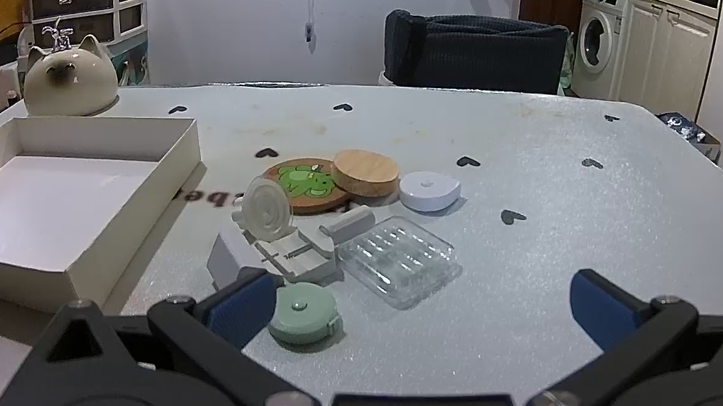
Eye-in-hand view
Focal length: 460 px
### Which side of the white cardboard box @ x=51, y=203 do I nudge, left or right, so it ends up closer to the middle of the image?
A. right B. left
B

### Imagine arms parked at each side of the frame. Which arm, right or left, would need to stretch less to reach the white cardboard box @ x=51, y=203?
A. right B. left
B

